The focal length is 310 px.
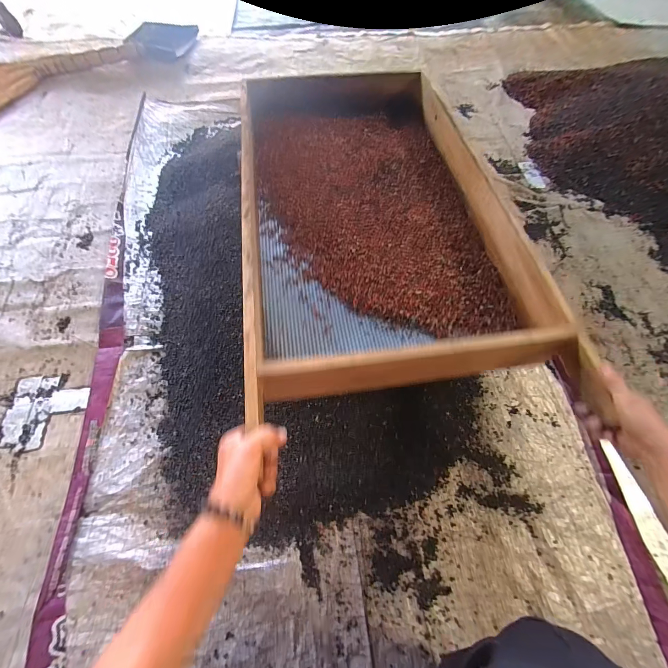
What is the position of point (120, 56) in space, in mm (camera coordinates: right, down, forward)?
(-787, -1023, 1143)

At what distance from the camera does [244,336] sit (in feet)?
1.426

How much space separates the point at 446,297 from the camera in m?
0.599

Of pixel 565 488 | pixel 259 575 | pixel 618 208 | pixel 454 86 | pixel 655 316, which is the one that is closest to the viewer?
pixel 259 575

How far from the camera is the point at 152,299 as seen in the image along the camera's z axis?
2.502ft

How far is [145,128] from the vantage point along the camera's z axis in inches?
39.33

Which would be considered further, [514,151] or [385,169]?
[514,151]

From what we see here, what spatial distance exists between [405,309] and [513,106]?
1.074 m

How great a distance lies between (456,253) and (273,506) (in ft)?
1.975

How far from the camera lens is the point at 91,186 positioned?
0.923 metres

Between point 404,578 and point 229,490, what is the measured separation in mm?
403

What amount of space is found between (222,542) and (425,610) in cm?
41.6

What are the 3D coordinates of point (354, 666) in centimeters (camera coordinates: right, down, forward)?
(3.2, 50.4, 47.1)

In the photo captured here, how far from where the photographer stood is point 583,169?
3.140 ft

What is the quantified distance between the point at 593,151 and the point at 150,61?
1.561 metres

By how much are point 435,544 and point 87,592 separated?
58.5cm

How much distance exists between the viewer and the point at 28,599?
1.638 ft

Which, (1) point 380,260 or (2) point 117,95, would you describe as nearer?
(1) point 380,260

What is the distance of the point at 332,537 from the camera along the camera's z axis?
1.801ft

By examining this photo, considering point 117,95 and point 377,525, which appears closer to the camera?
point 377,525

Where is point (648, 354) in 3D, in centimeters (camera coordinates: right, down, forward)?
(72.3, 4.7, 71.4)

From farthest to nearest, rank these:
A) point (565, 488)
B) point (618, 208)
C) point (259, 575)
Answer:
point (618, 208) > point (565, 488) > point (259, 575)

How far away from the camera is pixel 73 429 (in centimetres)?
62.4
